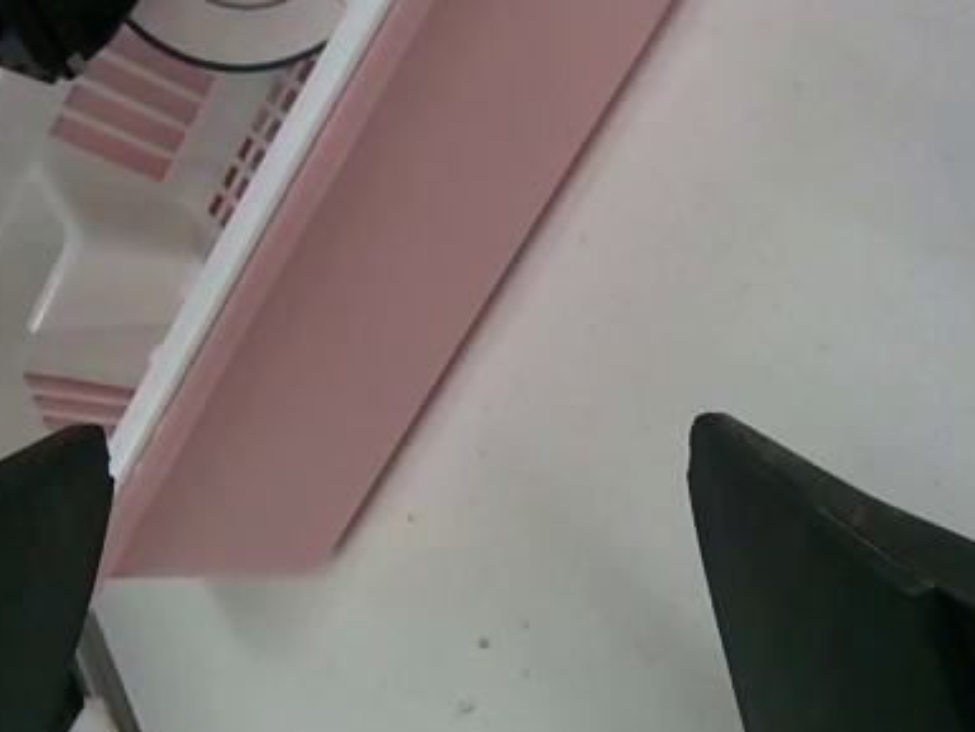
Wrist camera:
**Question:** To centre the dish rack near (234,272) in the next shot, should the wrist yaw right or left?
(A) left (B) right
**Answer:** (A)

**Question:** Is the dish rack near (234,272) closer to the image's right edge than to its left edge?
(A) yes (B) no
**Answer:** (B)

